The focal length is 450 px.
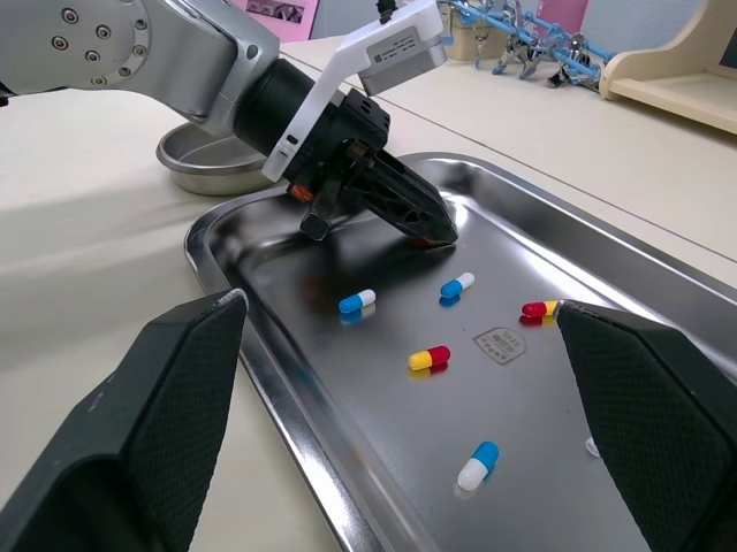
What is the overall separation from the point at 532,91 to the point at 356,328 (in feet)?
1.469

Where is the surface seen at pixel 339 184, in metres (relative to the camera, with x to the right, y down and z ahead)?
(-0.016, -0.051, 0.241)

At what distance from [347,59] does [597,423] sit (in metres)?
0.181

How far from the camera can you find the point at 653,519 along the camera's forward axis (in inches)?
2.74

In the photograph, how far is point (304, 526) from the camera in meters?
0.147

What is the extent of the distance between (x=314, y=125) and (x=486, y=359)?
14.0cm

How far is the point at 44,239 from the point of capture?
0.908 ft

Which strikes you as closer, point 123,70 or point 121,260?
point 123,70

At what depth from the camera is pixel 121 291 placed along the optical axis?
239 mm

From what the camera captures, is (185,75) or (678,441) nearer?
(678,441)

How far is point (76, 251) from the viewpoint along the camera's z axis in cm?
26.8

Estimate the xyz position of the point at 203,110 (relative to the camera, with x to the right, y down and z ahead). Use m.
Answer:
(-0.083, -0.085, 0.225)

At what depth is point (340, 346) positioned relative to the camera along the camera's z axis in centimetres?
20.9

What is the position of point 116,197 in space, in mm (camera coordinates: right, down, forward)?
(-179, -59, 319)

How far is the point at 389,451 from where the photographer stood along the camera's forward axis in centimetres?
16.8

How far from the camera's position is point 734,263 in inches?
10.51

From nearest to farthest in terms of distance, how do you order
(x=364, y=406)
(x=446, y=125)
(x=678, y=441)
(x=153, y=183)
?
1. (x=678, y=441)
2. (x=364, y=406)
3. (x=153, y=183)
4. (x=446, y=125)

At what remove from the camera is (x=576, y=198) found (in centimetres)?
32.9

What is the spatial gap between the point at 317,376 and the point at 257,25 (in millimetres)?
174

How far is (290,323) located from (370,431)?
71 millimetres

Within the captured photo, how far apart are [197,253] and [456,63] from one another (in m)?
0.530

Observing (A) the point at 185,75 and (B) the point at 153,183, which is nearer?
(A) the point at 185,75

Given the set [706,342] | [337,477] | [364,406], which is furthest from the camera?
[706,342]
